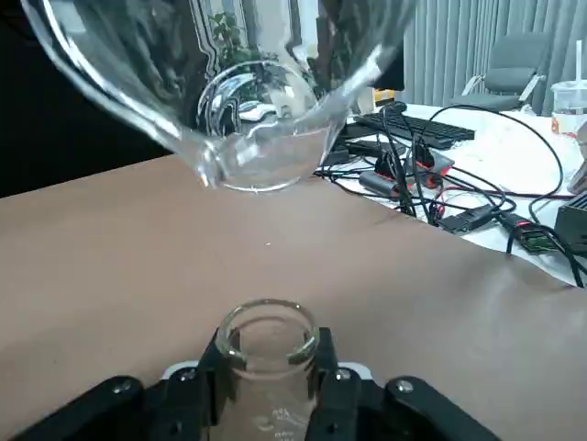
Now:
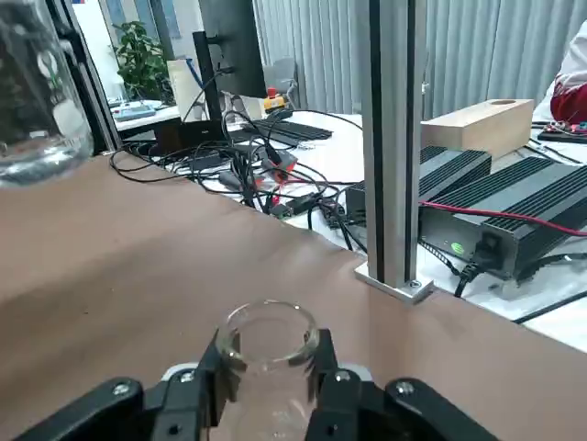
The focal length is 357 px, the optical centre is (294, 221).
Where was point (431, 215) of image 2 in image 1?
out of view
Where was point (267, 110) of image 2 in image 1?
[377, 103]
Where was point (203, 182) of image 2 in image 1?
[337, 181]
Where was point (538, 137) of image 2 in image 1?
out of view
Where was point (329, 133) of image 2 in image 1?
[470, 132]
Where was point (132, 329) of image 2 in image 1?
hidden
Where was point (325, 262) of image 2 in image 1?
[552, 301]
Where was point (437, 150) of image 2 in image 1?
out of view
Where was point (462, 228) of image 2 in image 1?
out of view
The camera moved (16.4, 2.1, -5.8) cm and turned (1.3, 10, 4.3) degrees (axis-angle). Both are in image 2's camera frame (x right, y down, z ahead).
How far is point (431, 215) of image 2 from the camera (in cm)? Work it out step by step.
Same point in image 1: out of view, so can't triangulate
Depth by eye ~ 44.5 cm
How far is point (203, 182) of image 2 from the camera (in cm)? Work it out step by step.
Same point in image 1: (337, 181)
Lens distortion: small
Corrected for the turn = (337, 181) rotated by (-1.3, -10, -4.3) degrees = (272, 189)
Disparity in x = 272 - 203 = 69 px
Pixels from centre = 272 - 294 = -22 px
Depth = (focal length * move right - pixels from centre * move ahead) / disparity = (357 * 16.4 - (-22) * (-5.8)) / 69 = (5854.8 - 127.6) / 69 = 5727.2 / 69 = 83.0 cm
